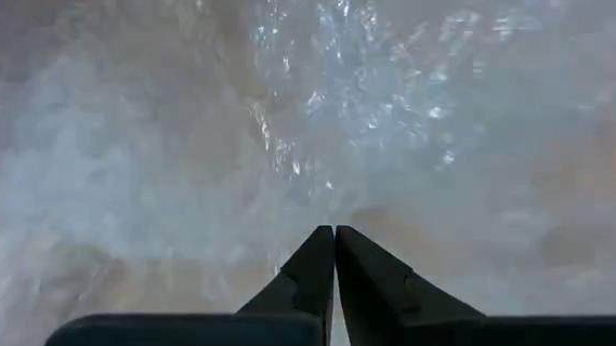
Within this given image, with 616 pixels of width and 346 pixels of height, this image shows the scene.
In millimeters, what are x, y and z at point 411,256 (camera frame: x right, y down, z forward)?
(56, 46, 190)

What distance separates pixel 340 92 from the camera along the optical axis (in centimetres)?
19.7

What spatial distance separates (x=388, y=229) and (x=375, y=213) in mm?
11

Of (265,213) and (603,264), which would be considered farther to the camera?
(603,264)

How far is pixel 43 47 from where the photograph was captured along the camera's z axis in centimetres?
16.1

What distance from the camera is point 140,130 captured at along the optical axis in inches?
6.60

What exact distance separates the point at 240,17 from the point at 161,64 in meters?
0.050

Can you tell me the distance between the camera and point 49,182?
6.01 inches

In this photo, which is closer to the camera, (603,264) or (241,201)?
(241,201)

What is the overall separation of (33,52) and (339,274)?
0.562ft

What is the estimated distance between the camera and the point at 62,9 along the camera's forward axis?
166 mm

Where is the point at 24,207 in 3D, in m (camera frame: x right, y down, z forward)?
(-0.123, 0.015, 0.149)

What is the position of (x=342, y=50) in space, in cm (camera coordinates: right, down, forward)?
(2.0, -7.0, 20.1)

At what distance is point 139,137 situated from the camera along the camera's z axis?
16.7 cm

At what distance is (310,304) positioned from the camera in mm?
60

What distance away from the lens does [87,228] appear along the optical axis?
6.03 inches

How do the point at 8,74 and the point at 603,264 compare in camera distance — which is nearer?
the point at 8,74

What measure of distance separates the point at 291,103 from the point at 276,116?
0.011 meters

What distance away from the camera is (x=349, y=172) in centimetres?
19.0

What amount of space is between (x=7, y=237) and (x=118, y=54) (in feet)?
0.315

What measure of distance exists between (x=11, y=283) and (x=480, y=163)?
0.243 meters
